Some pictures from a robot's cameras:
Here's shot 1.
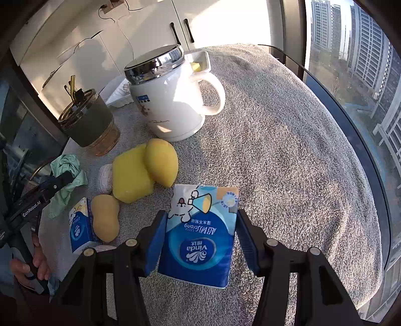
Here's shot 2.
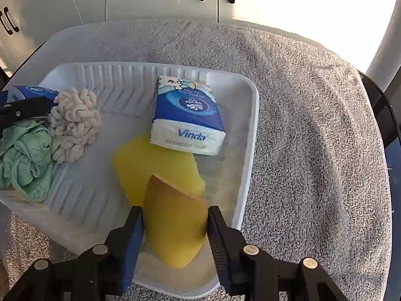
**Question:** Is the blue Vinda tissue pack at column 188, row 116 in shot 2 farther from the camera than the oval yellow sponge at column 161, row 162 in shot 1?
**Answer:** No

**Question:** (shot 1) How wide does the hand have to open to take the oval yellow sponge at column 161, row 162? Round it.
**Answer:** ~4 cm

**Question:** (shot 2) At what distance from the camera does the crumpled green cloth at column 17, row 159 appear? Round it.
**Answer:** ~15 cm

